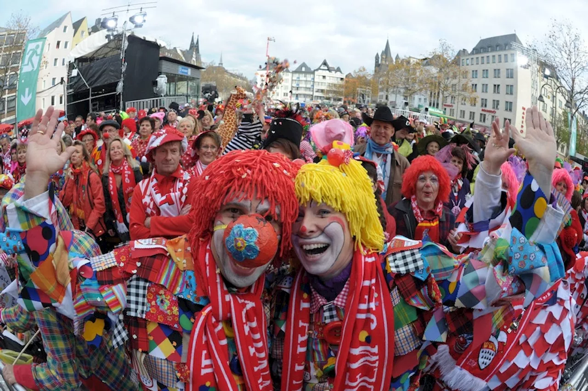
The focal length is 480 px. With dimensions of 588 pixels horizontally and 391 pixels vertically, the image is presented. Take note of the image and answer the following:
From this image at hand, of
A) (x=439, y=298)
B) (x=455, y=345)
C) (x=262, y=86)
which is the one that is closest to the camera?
(x=439, y=298)

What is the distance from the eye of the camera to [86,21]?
159 ft

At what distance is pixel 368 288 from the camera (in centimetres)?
182

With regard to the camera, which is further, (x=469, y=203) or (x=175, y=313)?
(x=469, y=203)

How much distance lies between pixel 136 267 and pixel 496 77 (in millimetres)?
53048

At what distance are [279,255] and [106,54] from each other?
23858 mm

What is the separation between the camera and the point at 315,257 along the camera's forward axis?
183cm

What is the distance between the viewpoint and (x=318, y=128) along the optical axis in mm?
2783

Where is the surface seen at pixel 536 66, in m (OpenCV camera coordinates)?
(8.64, -4.60, 16.97)

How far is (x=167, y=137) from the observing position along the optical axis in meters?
3.47

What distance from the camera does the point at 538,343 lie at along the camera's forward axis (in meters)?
2.53

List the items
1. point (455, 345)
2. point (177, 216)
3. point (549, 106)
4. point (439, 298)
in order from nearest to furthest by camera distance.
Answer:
point (439, 298)
point (455, 345)
point (177, 216)
point (549, 106)

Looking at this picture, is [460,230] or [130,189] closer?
[460,230]

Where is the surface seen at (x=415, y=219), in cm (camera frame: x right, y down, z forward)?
(93, 19, 365)

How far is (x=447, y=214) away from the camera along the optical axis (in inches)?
146

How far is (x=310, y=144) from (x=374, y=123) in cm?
94

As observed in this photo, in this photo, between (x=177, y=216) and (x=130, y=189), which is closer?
(x=177, y=216)

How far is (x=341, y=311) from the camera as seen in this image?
6.23 feet

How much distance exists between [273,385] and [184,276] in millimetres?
653

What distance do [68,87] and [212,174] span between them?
77.3 feet

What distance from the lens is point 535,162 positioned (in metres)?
1.76

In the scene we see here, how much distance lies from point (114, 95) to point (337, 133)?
23.6m

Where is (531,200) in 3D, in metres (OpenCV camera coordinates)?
(0.86, 0.02, 1.73)
